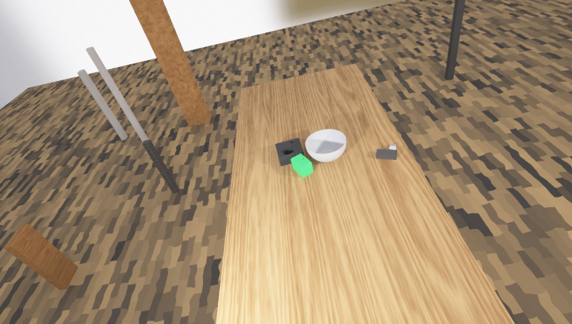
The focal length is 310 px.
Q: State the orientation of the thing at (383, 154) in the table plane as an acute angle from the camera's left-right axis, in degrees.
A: 19°.
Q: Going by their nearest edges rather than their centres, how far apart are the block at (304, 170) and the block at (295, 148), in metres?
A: 0.011m.
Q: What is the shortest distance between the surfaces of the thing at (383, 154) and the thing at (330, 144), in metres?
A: 0.095m.
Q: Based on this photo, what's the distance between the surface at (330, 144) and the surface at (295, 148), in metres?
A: 0.123m.
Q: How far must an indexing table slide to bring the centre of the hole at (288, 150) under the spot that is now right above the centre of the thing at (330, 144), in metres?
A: 0.128m.
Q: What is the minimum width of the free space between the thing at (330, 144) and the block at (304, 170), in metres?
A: 0.016m.
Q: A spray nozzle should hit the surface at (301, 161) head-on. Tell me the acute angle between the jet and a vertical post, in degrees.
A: 0°.
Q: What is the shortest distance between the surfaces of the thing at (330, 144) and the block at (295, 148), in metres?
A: 0.014m.
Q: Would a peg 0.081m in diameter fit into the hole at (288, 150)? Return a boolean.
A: False
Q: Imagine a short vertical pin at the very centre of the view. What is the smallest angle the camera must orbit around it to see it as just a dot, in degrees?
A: 51°.
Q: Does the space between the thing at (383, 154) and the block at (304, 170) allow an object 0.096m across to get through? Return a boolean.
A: True
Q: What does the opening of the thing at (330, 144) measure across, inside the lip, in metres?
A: 0.127m.
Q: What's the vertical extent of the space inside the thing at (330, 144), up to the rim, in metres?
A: 0.059m.
